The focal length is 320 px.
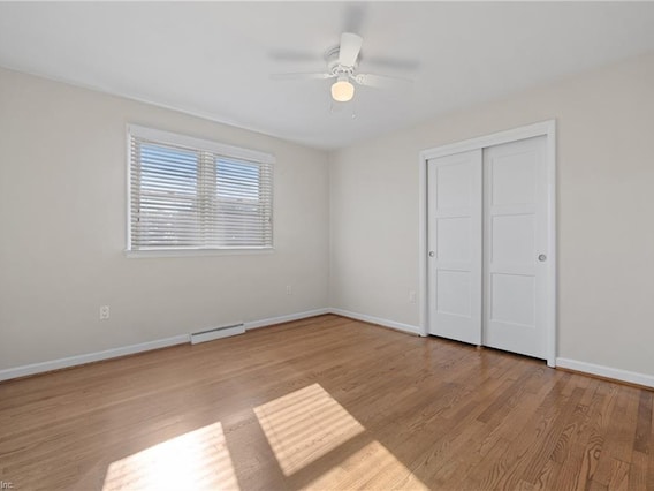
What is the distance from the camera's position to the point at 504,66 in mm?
2574

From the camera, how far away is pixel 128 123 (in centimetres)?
333

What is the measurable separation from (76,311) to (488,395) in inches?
142

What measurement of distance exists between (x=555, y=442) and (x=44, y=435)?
2953mm

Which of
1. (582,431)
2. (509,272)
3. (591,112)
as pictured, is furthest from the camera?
(509,272)

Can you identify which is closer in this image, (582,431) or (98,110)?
(582,431)

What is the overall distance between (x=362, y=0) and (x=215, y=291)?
129 inches

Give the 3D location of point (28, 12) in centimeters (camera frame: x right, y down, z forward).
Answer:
(-188, -147, 212)

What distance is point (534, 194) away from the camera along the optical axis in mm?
2983

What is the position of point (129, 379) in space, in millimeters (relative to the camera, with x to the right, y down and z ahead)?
(-1632, 1114, 2751)

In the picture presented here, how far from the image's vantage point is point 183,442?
187 cm

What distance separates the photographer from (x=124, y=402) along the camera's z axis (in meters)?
2.35

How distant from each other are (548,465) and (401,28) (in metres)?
2.71

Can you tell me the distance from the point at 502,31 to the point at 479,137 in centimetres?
128

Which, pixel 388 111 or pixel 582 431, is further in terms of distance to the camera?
pixel 388 111

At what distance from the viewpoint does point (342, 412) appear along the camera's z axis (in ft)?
7.03

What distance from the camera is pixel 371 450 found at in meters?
1.74

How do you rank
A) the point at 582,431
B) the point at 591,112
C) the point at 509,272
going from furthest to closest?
1. the point at 509,272
2. the point at 591,112
3. the point at 582,431

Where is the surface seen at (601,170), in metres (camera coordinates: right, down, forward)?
(2.27, -0.62, 2.55)

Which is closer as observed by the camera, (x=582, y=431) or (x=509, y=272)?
(x=582, y=431)

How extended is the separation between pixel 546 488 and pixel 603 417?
3.07 ft

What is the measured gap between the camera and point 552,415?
2.02m

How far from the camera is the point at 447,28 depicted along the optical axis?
214 centimetres
